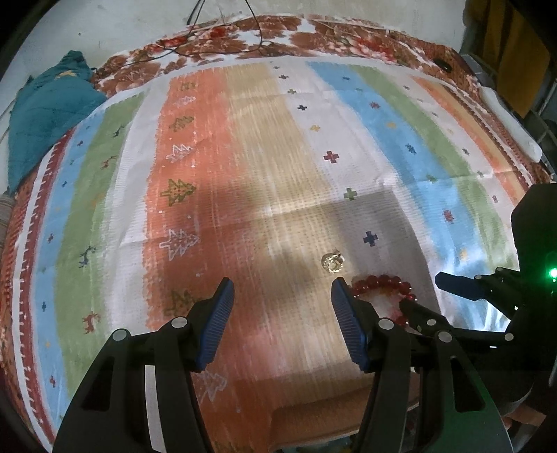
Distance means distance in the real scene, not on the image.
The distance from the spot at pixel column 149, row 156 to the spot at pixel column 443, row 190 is 418 millimeters.
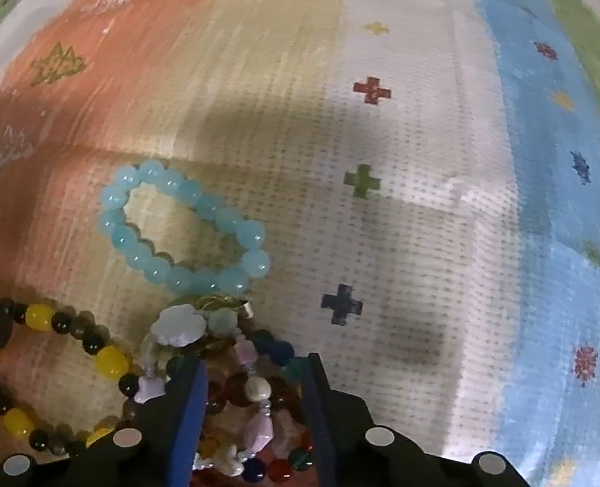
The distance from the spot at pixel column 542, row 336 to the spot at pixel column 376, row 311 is 86 millimeters.
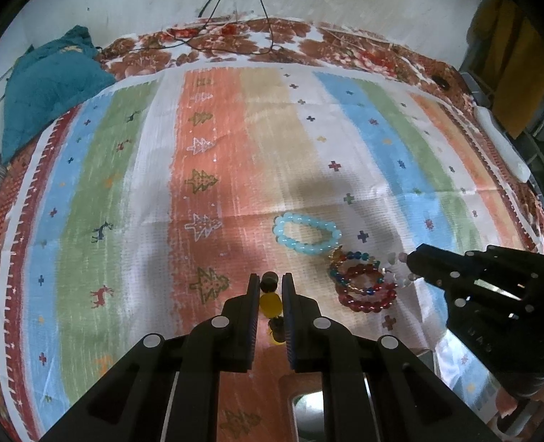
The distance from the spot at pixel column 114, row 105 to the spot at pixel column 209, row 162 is 316 millimeters.
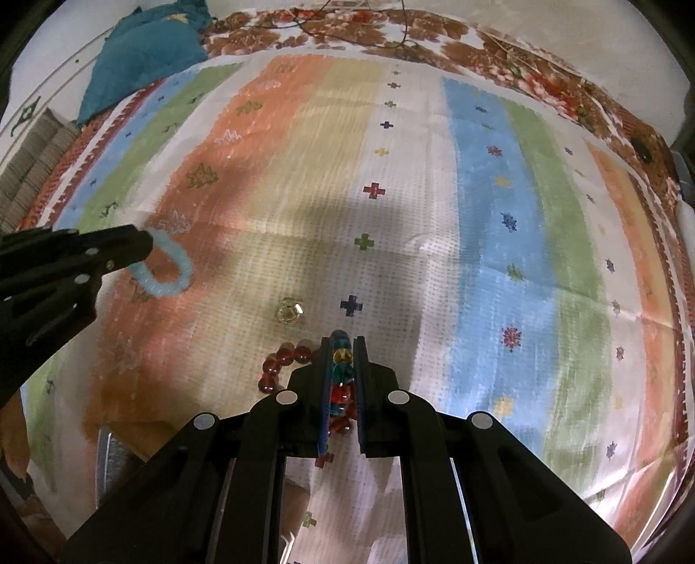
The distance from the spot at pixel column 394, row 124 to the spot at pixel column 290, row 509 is 396 millimeters.
